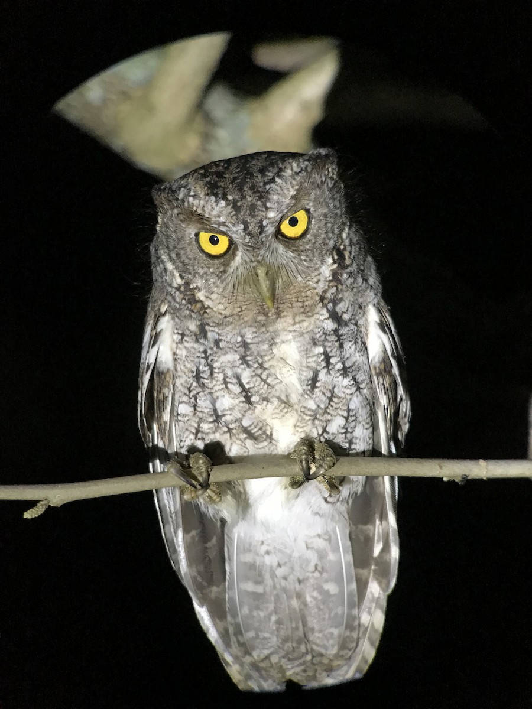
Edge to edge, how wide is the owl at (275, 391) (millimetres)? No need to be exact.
98 mm
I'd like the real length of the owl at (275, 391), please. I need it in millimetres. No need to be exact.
195 mm
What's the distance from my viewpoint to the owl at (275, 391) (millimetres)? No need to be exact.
270 mm
